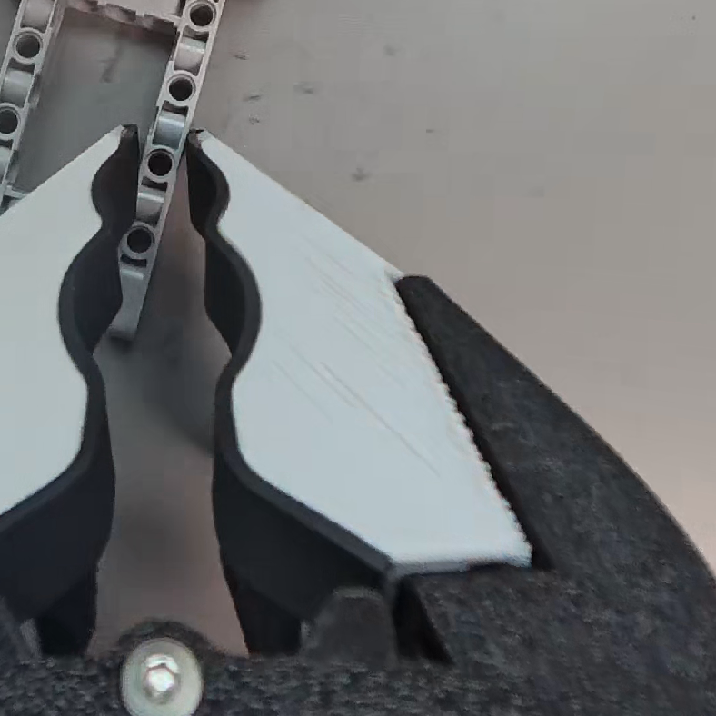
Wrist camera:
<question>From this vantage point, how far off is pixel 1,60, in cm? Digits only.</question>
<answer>13.2</answer>
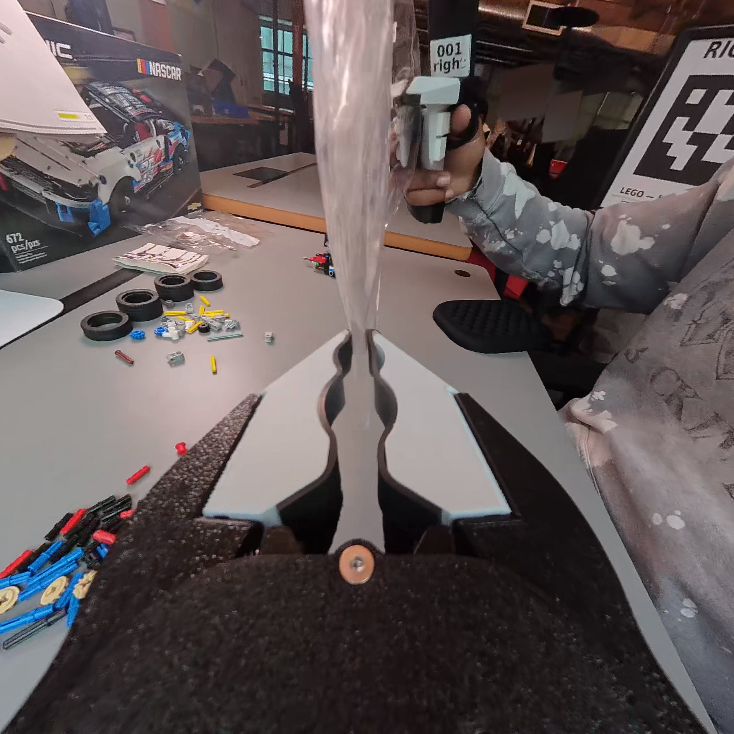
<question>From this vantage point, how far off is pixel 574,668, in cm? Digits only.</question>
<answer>4.1</answer>
